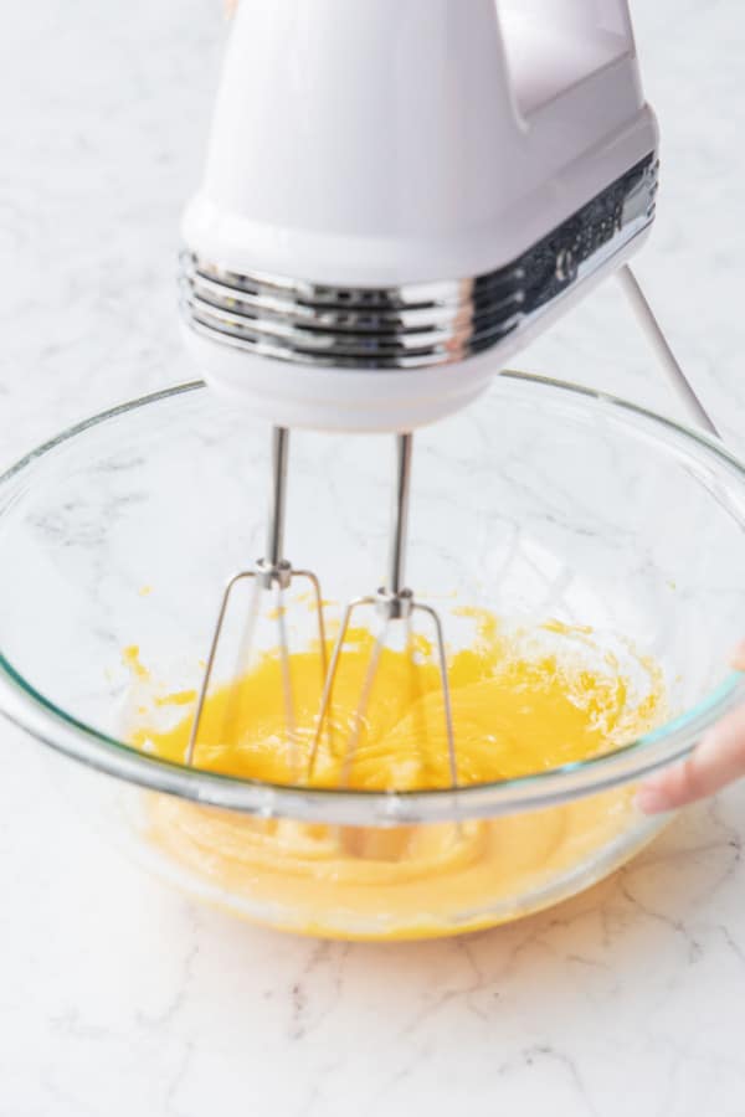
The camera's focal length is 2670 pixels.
wondering how long the yellow batter is
Answer: 17.9 centimeters
Which of the yellow batter and the chrome trim on mixer is at the front, depth-wise?
Answer: the chrome trim on mixer
Estimate the camera's range to the beater shaft at pixel (388, 612).
Answer: 84.9 centimeters
